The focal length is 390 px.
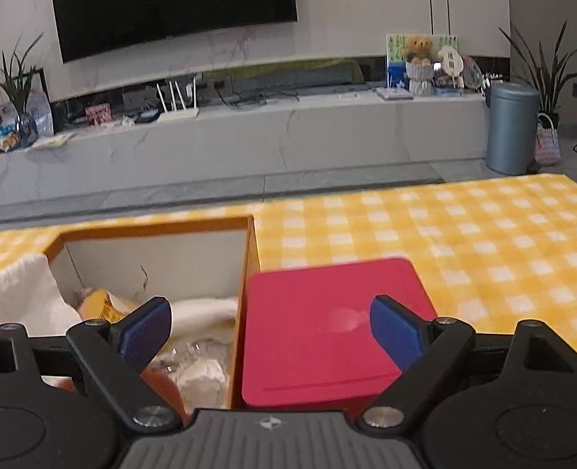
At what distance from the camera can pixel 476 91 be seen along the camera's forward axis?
1.734 meters

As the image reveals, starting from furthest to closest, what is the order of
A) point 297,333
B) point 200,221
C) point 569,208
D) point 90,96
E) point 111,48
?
point 90,96, point 111,48, point 569,208, point 200,221, point 297,333

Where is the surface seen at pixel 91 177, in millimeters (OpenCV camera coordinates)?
(-980, -276, 1779)

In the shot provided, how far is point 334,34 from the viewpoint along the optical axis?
171.5 cm

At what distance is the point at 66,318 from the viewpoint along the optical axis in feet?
0.975

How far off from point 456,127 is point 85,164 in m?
1.809

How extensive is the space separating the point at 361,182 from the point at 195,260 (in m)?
1.347

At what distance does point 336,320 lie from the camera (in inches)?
8.70

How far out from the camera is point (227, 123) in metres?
1.682

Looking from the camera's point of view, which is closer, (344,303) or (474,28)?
(344,303)

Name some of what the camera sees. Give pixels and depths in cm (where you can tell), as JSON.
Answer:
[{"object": "long marble console", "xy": [216, 142], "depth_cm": 172.1}, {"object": "grey bin", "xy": [511, 126], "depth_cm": 150.2}, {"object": "yellow checked tablecloth", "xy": [505, 237], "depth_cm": 47.0}, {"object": "closed red box", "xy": [321, 321], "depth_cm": 22.2}, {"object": "open orange box", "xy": [250, 258]}, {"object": "white cloth", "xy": [11, 300], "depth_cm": 25.8}]

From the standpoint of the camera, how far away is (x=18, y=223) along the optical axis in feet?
5.313

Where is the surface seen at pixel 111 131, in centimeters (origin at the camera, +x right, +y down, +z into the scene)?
(-84.6, -48.7, 170.2)

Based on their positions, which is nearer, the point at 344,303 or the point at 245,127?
the point at 344,303

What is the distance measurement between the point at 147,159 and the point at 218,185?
1.198 ft

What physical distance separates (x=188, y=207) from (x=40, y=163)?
2.987 feet

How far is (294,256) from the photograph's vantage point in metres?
0.487

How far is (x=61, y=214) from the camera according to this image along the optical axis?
5.457 ft
